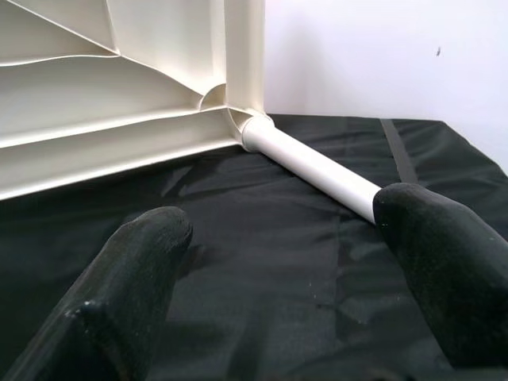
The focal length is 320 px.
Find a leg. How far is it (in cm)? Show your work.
Location: (317, 171)
Edges: (305, 180), (320, 153)
Size in the image = √((320 − 305)² + (180 − 153)²) = 31 px
Real size ≈ 3.4 cm
Distance = focal length × real size ÷ size in the image = 320 × 3.4 ÷ 31 = 35.1 cm
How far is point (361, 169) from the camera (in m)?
0.371
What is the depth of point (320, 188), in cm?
33.9
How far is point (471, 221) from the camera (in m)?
0.072
